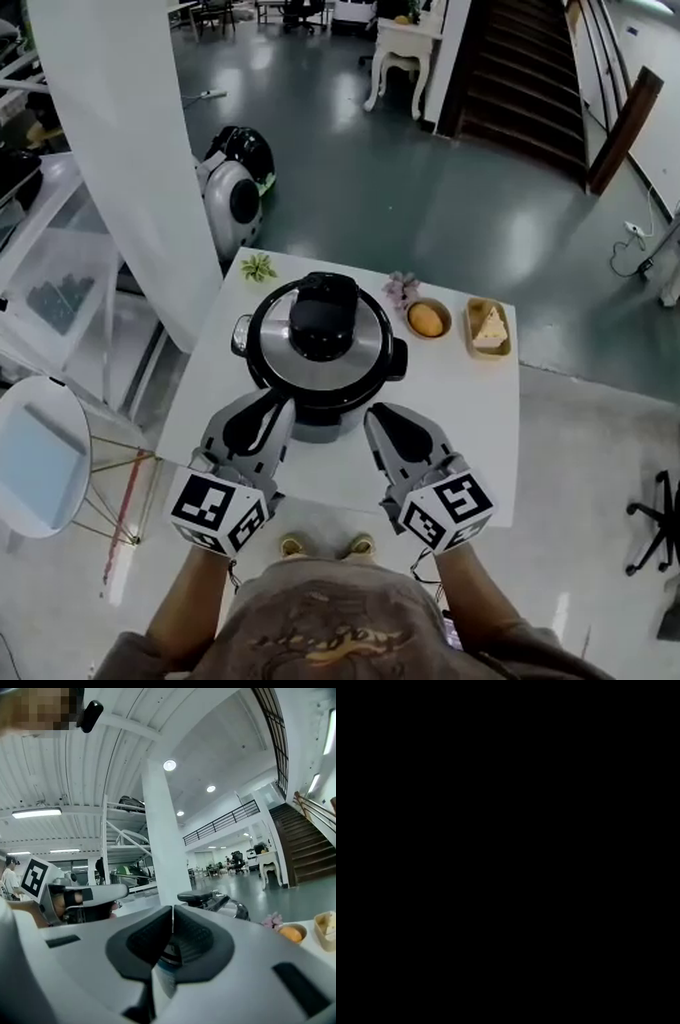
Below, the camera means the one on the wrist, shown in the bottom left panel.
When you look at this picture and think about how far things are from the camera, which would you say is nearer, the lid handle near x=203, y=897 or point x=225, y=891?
the lid handle near x=203, y=897
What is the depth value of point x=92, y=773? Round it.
1.3m
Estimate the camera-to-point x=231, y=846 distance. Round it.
6.3m
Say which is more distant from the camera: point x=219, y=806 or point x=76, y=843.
point x=219, y=806
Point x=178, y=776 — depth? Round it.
4.5m
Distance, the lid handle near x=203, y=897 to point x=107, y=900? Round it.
0.2m
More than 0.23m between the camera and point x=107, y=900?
no
